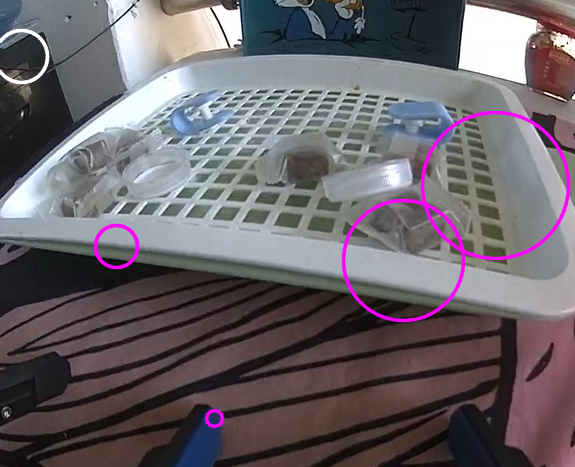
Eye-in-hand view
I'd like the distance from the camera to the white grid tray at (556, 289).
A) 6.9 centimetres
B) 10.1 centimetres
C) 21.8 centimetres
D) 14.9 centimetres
B) 10.1 centimetres
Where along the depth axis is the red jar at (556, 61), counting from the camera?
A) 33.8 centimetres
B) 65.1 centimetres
A) 33.8 centimetres
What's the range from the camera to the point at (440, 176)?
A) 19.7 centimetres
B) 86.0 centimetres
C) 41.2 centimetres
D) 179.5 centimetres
A) 19.7 centimetres
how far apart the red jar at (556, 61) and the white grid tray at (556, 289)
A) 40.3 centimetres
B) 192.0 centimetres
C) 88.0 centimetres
A) 40.3 centimetres
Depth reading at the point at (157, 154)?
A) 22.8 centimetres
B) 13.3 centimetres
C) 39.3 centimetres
A) 22.8 centimetres
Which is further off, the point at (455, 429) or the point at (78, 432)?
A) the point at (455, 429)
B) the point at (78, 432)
B) the point at (78, 432)
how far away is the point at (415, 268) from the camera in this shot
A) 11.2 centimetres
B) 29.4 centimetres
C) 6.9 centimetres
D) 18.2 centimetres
A) 11.2 centimetres
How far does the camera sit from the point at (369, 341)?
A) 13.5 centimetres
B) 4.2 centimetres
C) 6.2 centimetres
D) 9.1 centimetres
A) 13.5 centimetres
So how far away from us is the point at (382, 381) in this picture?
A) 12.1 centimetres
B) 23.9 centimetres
A) 12.1 centimetres
